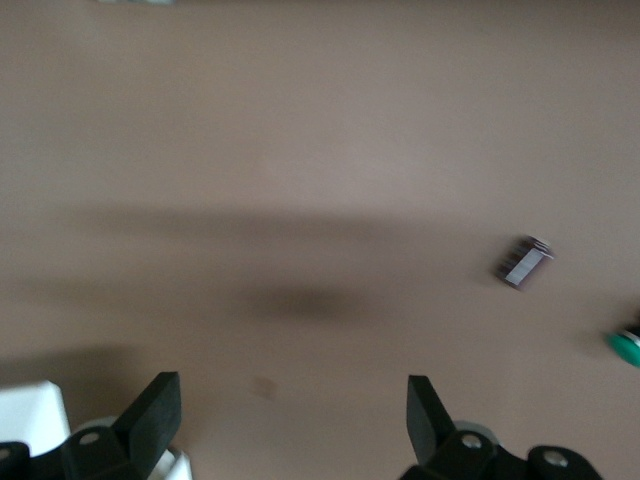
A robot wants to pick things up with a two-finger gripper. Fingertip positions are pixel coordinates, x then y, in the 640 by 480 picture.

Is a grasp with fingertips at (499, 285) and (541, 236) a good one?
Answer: Yes

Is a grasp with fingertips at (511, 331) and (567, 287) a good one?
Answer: No

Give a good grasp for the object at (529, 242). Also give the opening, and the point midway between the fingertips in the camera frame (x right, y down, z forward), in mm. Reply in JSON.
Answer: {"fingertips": [[500, 293], [534, 224]], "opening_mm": 80, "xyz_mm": [204, 19, 404]}

